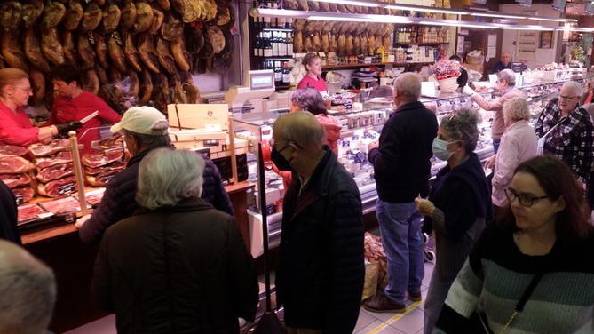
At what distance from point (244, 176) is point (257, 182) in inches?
11.8

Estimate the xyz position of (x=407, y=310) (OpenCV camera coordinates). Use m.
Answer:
(1.00, 1.28, 4.04)

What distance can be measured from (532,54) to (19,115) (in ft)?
38.1

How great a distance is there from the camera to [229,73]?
7633mm

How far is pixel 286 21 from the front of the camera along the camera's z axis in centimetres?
779

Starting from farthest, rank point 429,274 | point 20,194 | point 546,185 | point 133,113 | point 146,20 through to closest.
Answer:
point 146,20 > point 429,274 > point 20,194 > point 133,113 > point 546,185

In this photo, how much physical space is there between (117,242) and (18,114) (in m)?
3.06

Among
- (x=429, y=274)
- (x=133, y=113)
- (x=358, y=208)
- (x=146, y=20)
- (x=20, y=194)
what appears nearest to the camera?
(x=358, y=208)

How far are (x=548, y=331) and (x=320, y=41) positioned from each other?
7087mm

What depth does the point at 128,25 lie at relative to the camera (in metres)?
5.43

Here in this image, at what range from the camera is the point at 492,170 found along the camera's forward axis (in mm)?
4980

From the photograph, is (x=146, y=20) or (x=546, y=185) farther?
(x=146, y=20)

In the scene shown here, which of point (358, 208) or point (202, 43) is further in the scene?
point (202, 43)

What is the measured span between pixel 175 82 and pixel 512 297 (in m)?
5.42

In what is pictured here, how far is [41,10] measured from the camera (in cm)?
485

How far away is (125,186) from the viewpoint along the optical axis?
8.73 ft

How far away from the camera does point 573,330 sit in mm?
1614

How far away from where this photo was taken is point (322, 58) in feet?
27.6

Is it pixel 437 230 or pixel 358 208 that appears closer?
pixel 358 208

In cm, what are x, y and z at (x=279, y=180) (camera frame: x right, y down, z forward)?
(-13, 12, 437)

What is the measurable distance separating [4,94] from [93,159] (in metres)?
1.20

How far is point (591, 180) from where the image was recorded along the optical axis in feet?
16.6

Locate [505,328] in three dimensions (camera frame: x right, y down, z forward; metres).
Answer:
(0.83, 0.64, 1.73)
